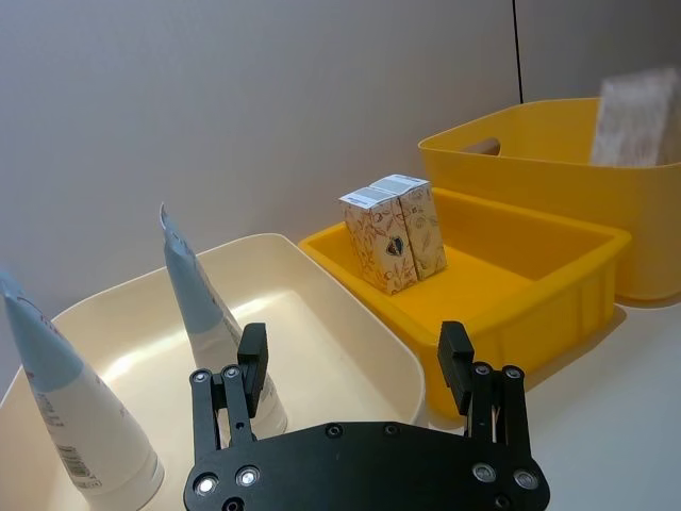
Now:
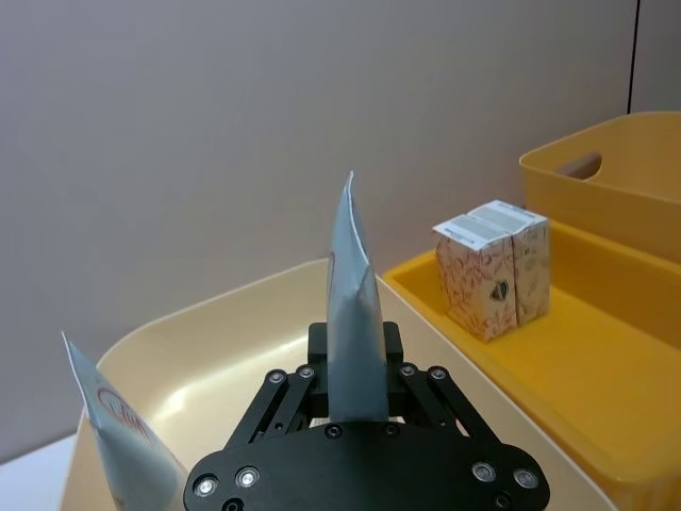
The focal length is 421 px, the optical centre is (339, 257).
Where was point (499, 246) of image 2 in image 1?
[387, 205]
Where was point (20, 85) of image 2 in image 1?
out of view
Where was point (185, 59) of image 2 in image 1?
[116, 63]
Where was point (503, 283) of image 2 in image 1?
[397, 239]
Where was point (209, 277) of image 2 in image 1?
[149, 253]
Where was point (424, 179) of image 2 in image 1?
[338, 163]
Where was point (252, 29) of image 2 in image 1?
[172, 37]
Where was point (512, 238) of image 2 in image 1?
[398, 198]
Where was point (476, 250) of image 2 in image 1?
[367, 209]
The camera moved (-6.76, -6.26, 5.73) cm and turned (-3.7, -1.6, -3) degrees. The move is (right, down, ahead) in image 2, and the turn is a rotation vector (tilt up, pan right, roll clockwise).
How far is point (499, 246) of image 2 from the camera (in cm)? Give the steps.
Match in image 1: (387, 205)
Lens distortion: small
Without the rotation = (387, 205) rotated by (3.7, 1.6, 3) degrees = (403, 180)
Disparity in x = 403 - 499 = -96 px
Pixels from centre = 403 - 339 = 64 px
Depth = (focal length * move right - pixels from centre * move ahead) / disparity = (421 * (-6.76) - 64 * 5.73) / (-96) = (-2845.96 - 366.72) / (-96) = -3212.68 / (-96) = 33.5 cm
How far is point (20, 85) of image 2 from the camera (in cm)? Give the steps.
Match in image 1: out of view, so can't triangulate
Depth by eye ≈ 29.1 cm
